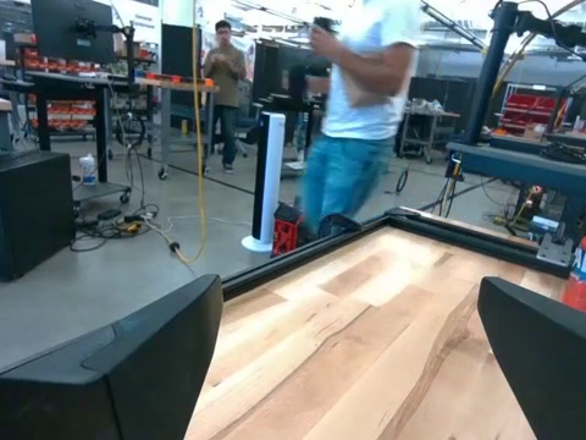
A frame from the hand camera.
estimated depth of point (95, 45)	273.0 cm.
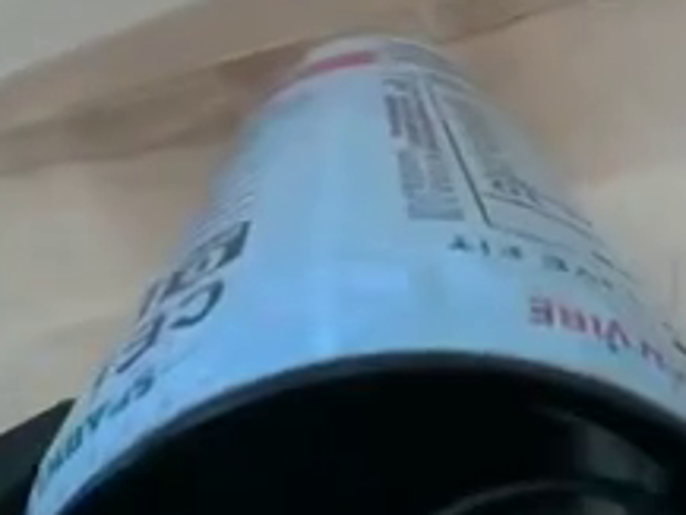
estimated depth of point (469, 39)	20.7 cm.
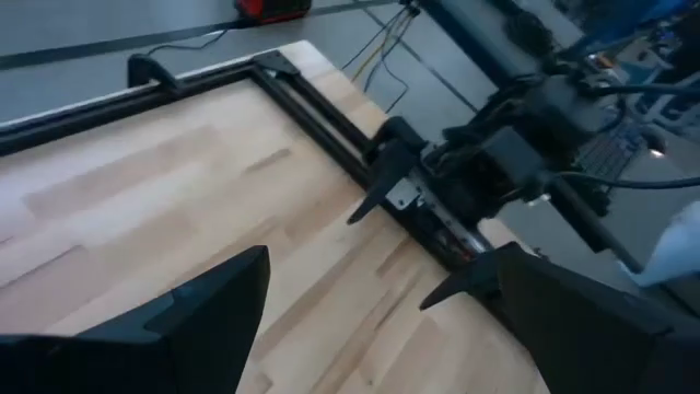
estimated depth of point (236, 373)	8.3 cm.
